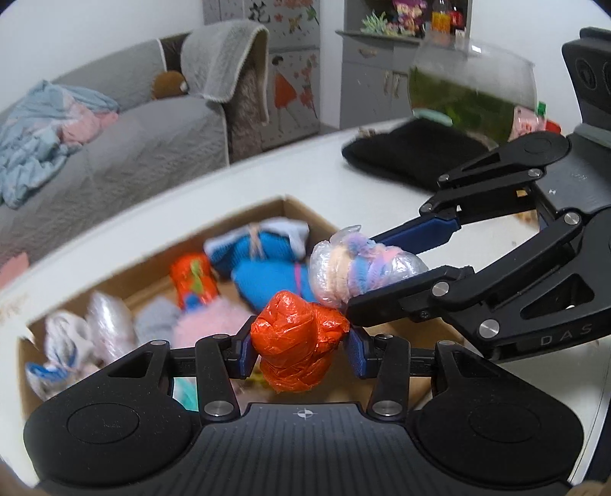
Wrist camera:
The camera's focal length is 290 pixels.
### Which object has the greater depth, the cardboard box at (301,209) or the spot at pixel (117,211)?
The spot at pixel (117,211)

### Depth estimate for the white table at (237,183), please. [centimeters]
Approx. 40.6 centimeters

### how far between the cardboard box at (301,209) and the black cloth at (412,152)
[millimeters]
Approx. 222 millimeters

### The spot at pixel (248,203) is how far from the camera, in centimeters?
Approx. 36.9 centimeters

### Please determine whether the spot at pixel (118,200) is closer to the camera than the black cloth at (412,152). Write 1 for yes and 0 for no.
0

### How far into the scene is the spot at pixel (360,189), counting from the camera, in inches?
Approx. 15.6 inches

